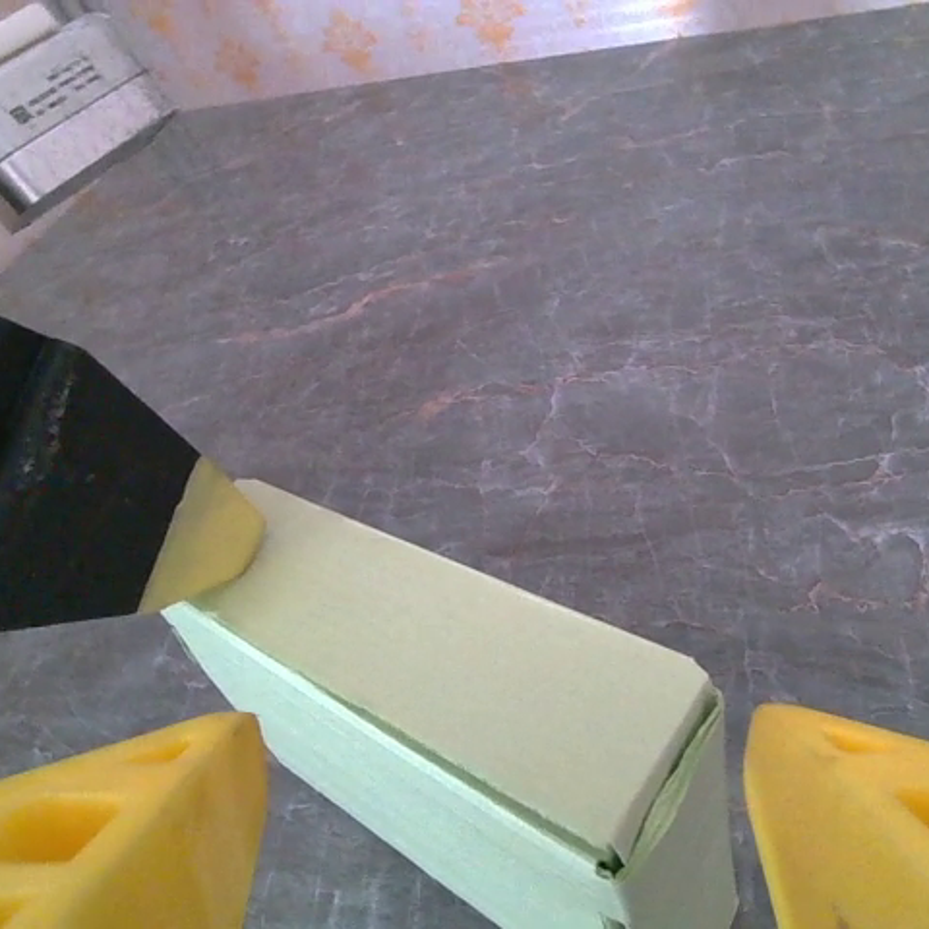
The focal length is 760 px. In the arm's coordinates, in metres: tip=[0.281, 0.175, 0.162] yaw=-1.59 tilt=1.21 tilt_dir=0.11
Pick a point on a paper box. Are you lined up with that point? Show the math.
Paper box: pixel (455, 668)
Going straight down, the gripper lands at: (585, 834)
Gap right in the picture ≈ -0.024 m
Gap up in the picture ≈ 0.034 m
Picture right, in the arm's axes = (cos(yaw), sin(yaw)) = (cos(-1.59), sin(-1.59)) = (-0.019, -1.000)
Picture up, in the arm's axes = (-sin(yaw), cos(yaw)) = (1.000, -0.019)
Move = gap right × picture right + gap up × picture up = -0.024 × (-0.019, -1.000) + 0.034 × (1.000, -0.019) = (0.034, 0.023) m
New position = tip + move = (0.281, 0.175) + (0.034, 0.023) = (0.315, 0.198) m
Length of the move = √(0.034² + 0.023²) = 0.041 m
Lined up (within 0.02 m)? 0.041 ≥ 0.02, so no
